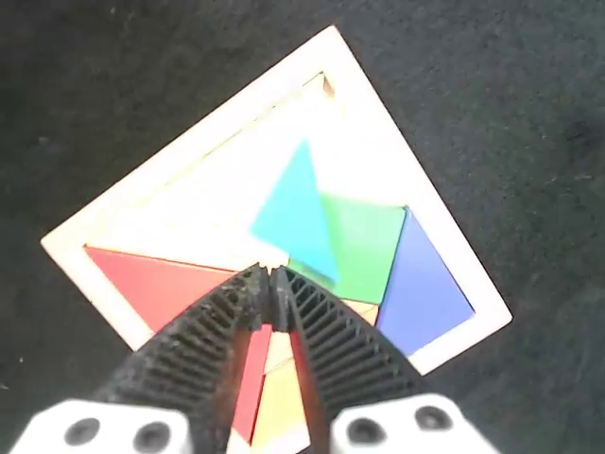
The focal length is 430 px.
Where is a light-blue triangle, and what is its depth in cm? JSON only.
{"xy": [295, 213], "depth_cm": 15.3}
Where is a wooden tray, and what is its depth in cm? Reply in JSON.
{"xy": [190, 142], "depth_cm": 14.7}
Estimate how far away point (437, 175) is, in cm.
15.6
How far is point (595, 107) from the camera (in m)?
0.153
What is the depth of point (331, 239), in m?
0.155
